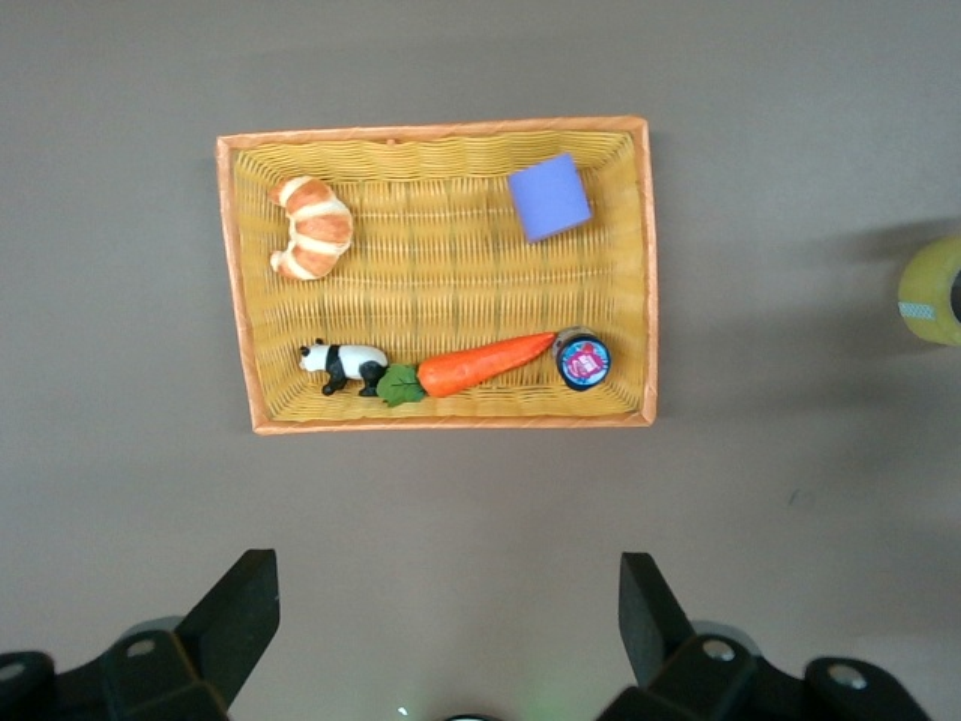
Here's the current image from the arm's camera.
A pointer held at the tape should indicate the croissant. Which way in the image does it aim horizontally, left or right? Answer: Left.
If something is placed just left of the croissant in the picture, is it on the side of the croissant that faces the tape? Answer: No.
